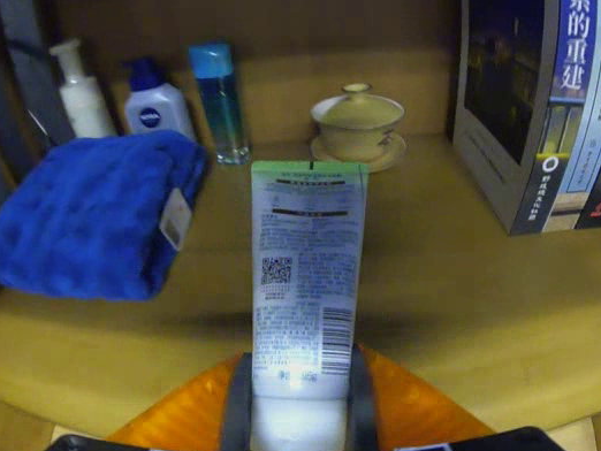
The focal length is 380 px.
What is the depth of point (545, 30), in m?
0.162
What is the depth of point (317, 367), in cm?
11.4
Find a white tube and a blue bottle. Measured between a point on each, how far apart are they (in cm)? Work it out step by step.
White tube: pixel (307, 193), depth ≈ 12.1 cm
Blue bottle: pixel (211, 55), depth ≈ 33.2 cm
Difference across the image ≈ 18.6 cm
Depth difference = 33.2 − 12.1 = 21.1 cm
Total distance = √(difference across the image² + depth difference²) = √(18.6² + 21.1²) = 28.1 cm
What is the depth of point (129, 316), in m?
0.241
